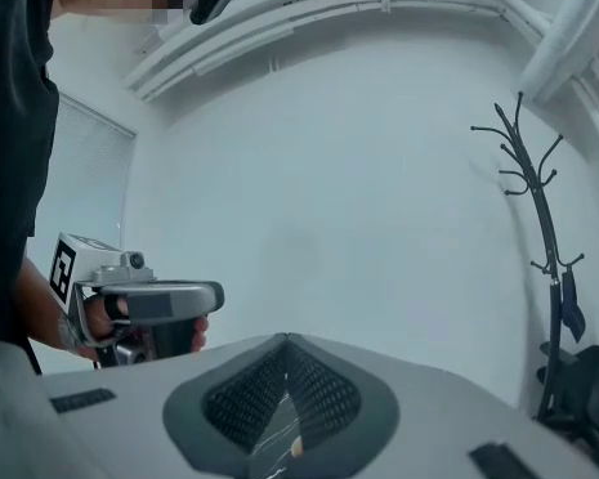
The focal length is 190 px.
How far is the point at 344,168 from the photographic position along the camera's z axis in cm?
98.1

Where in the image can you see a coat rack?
(548, 236)

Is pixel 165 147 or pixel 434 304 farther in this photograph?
pixel 165 147

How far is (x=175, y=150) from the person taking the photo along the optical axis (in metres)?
1.367

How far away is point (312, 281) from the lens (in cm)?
95.6

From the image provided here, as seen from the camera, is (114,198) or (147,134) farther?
(147,134)

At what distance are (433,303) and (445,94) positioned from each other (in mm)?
1176

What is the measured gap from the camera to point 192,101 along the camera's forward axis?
1414 mm

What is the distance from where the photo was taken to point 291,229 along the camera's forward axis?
1.018 m

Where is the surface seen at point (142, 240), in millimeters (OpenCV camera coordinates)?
(-1232, 6, 1259)

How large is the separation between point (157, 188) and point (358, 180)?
1.549 metres

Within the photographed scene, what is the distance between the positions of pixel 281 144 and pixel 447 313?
1.266m

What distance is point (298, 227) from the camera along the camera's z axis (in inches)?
39.76

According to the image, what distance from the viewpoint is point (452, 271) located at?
788 mm

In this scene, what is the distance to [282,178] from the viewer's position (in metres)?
1.068

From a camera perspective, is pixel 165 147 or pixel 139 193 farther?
pixel 165 147

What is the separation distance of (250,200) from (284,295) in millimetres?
577

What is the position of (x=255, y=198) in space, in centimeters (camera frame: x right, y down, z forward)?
(-25.4, -23.7, 109.7)
